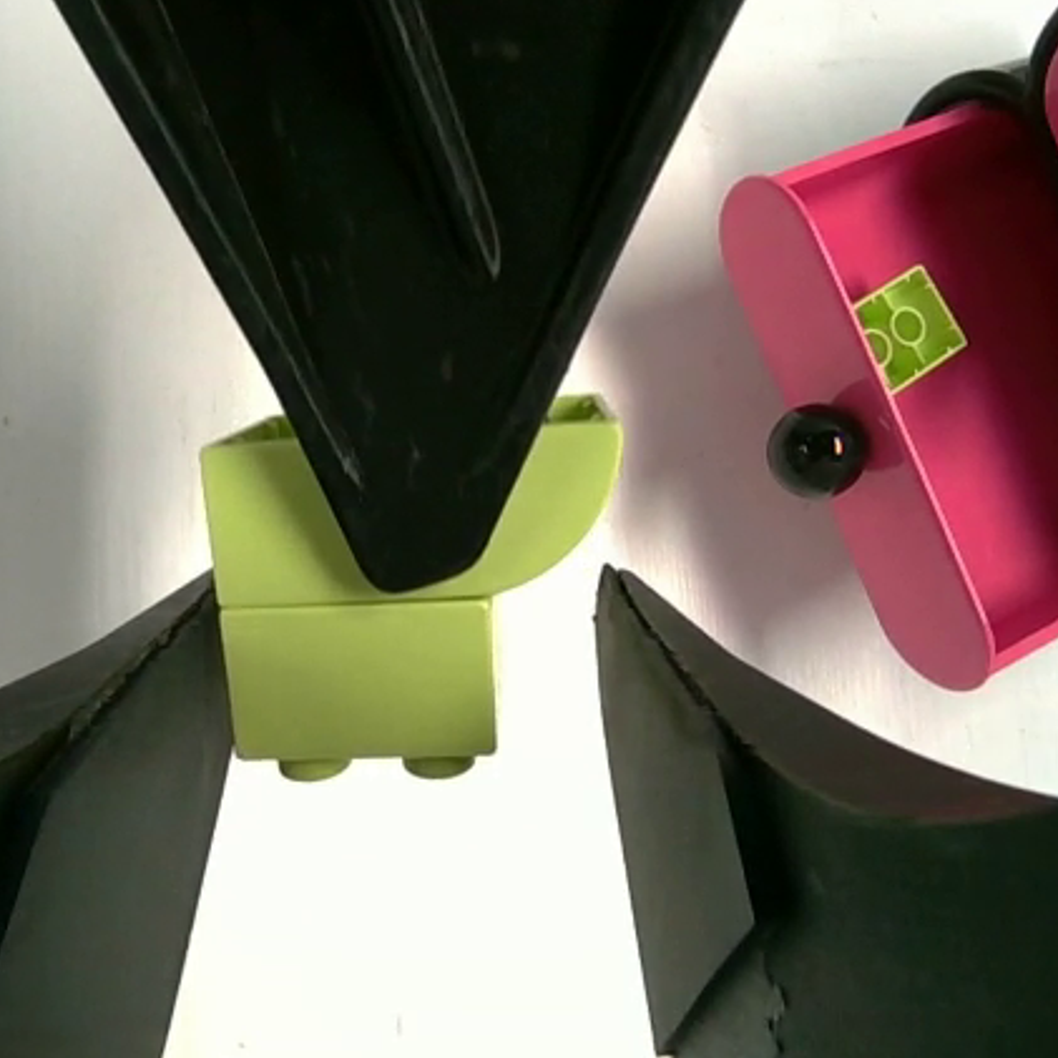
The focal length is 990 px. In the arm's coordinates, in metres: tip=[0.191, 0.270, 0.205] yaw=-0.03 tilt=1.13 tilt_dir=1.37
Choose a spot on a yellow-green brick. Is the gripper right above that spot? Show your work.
Yellow-green brick: pixel (350, 674)
Where the gripper would land: (421, 591)
Gap right in the picture ≈ -0.017 m
Gap up in the picture ≈ -0.014 m
Picture right, in the arm's axes = (cos(yaw), sin(yaw)) = (cos(-0.03), sin(-0.03)) = (1.000, -0.030)
Picture up, in the arm's axes = (-sin(yaw), cos(yaw)) = (0.030, 1.000)
Move = gap right × picture right + gap up × picture up = -0.017 × (1.000, -0.030) + (-0.014) × (0.030, 1.000) = (-0.017, -0.013) m
New position = tip + move = (0.191, 0.270) + (-0.017, -0.013) = (0.174, 0.257) m
Distance to move = √((-0.017)² + (-0.013)²) = 0.021 m
Lined up (within 0.02 m)? 0.021 ≥ 0.02, so no
